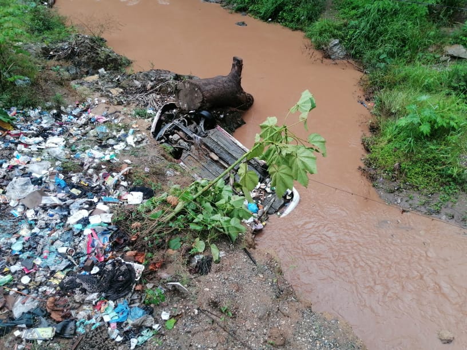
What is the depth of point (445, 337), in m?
3.443
